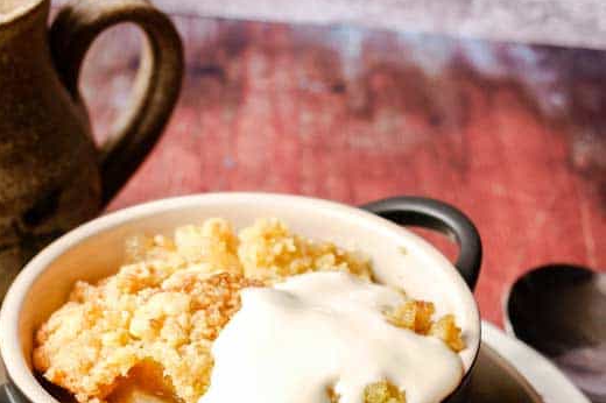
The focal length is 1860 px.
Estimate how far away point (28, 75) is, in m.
0.54
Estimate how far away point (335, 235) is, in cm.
49.8
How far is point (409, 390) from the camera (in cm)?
42.2
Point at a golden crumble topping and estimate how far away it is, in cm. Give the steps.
Pixel: (180, 326)
Opposite edges: (33, 354), (449, 316)
Span in the image = sqrt((449 - 33)^2 + (354 - 316)^2) = 418 px
Real span ≈ 10.1 cm
Depth = focal length * real span / span in the image = 1860 * 10.1 / 418 = 44.9 cm
